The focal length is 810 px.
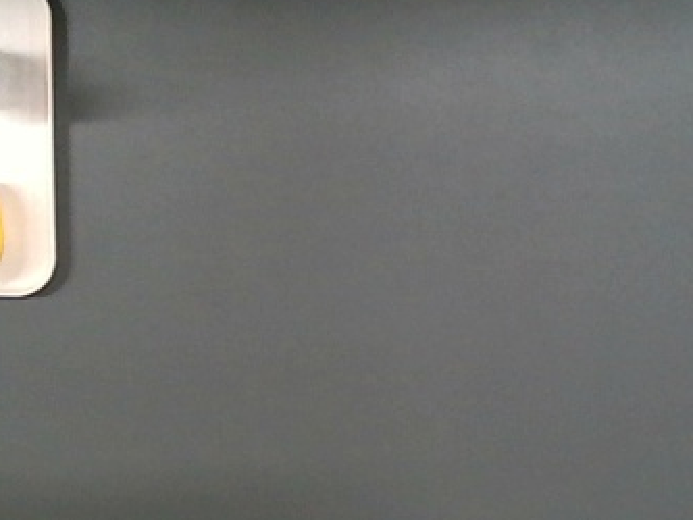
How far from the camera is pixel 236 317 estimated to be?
674 mm

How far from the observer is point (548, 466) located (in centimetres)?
65.8

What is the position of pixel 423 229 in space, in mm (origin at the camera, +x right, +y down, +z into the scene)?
(64, -25, 659)

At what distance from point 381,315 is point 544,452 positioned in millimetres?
176

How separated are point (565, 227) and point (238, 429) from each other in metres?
0.32

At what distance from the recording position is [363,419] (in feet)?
2.19

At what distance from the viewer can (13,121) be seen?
0.68m

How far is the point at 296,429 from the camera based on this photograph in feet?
2.21

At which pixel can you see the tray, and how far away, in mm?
[30,144], 679 mm

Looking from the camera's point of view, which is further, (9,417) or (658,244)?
(9,417)

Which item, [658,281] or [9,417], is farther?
[9,417]

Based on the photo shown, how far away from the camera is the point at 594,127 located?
64.4cm

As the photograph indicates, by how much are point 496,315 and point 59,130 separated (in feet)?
1.30

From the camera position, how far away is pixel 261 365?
67.4cm

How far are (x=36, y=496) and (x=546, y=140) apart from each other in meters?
0.53

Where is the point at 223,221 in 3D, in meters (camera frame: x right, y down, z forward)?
(-0.101, -0.032, 0.671)

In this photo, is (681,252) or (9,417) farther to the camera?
(9,417)

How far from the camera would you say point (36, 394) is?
2.262ft
